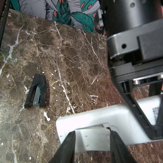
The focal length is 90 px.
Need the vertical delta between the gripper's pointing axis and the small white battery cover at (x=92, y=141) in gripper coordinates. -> Aligning the fingers with the small white battery cover at (x=92, y=141), as seen in the wrist camera, takes a vertical move of 2.4 centimeters down.
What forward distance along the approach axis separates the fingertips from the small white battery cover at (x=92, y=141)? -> For the fingertips to be even with the small white battery cover at (x=92, y=141), the arm must advance 1.2 centimeters.
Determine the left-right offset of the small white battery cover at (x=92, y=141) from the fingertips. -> Compared with the fingertips, the small white battery cover at (x=92, y=141) sits off to the side by 0.2 centimeters to the right.
